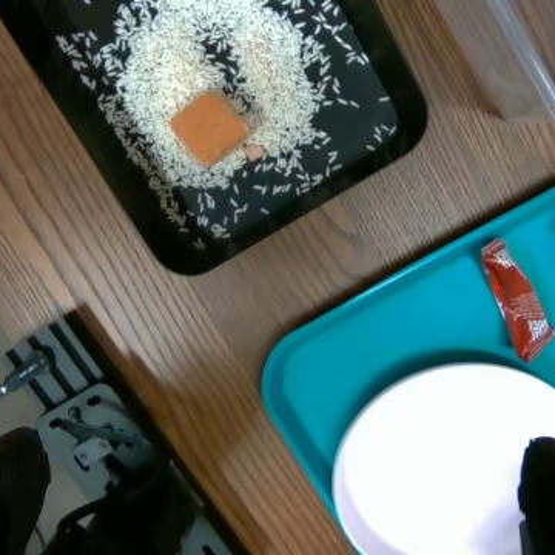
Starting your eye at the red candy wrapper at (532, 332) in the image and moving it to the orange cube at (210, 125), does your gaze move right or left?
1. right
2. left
2.
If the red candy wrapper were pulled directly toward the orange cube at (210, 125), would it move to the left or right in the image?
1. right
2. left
2.
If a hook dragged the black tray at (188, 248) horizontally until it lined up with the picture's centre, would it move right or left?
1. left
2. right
2.
